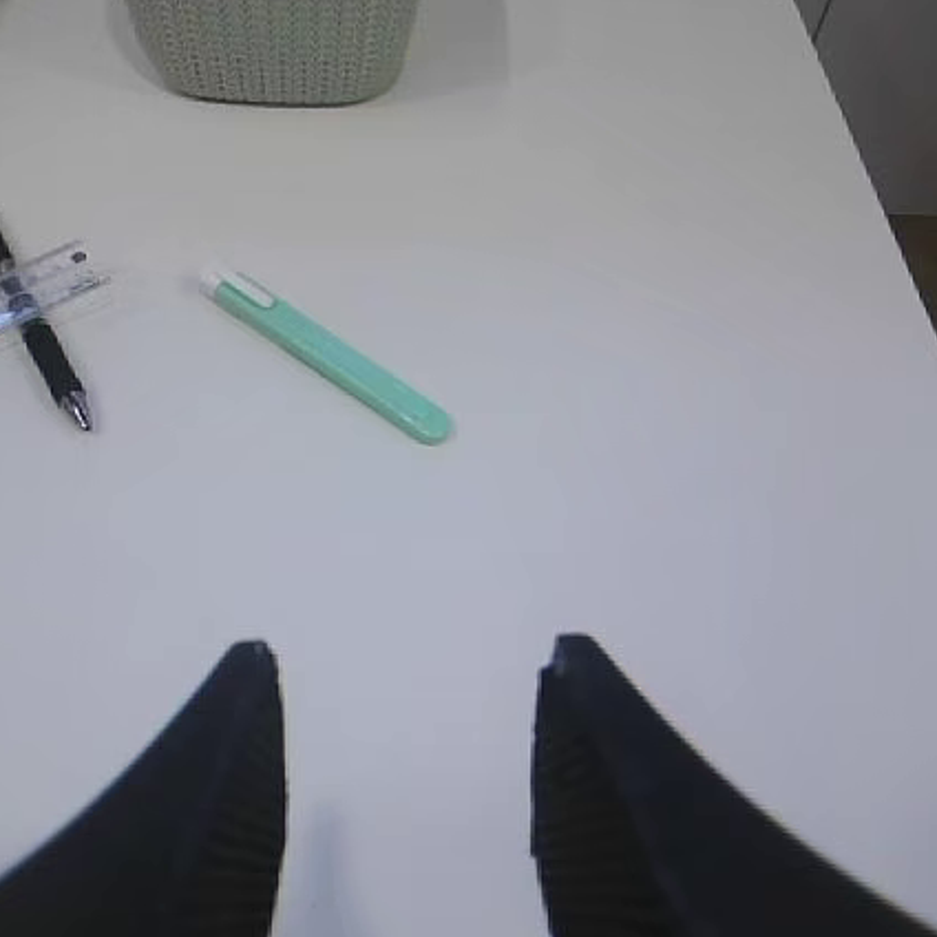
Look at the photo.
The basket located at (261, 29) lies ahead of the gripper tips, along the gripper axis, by 43.9 centimeters.
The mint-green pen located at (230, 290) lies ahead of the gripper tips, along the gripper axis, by 33.8 centimeters.
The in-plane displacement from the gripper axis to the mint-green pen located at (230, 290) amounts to 6.6 centimeters left and 5.6 centimeters down.
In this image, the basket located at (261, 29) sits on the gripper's left.
